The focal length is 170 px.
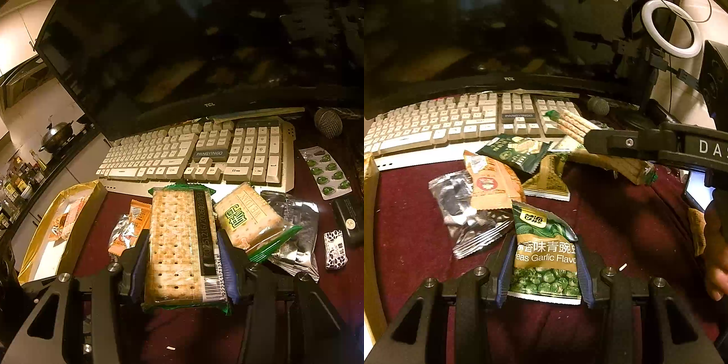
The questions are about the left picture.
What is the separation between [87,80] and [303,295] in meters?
0.505

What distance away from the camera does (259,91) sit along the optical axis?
23.3 cm

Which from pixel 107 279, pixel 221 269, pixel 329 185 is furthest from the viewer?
pixel 329 185

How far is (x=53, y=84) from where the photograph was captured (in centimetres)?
113.7

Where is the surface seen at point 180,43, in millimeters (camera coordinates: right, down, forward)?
(-3, -225, 214)

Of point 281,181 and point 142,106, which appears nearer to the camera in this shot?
point 281,181

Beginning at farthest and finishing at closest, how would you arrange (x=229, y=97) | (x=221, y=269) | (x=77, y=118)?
(x=77, y=118)
(x=229, y=97)
(x=221, y=269)

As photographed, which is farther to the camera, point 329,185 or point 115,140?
point 115,140

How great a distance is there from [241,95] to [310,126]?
13.4cm

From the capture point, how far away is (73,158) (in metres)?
0.987

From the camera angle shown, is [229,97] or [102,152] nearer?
[229,97]

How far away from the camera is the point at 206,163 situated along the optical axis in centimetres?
24.5

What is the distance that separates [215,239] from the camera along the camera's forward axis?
10.6cm

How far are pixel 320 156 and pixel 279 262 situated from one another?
0.174 metres

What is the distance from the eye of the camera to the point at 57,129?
102.5cm

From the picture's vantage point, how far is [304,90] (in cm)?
19.1

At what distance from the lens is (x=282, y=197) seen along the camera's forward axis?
157mm

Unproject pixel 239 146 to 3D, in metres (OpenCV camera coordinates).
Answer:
(0.081, -0.050, 0.233)

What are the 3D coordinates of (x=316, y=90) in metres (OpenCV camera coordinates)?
(0.208, -0.146, 0.179)

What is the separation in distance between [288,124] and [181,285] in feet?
0.885

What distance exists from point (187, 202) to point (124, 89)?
326 mm

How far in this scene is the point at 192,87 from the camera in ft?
0.910

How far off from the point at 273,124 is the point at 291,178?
9.8cm
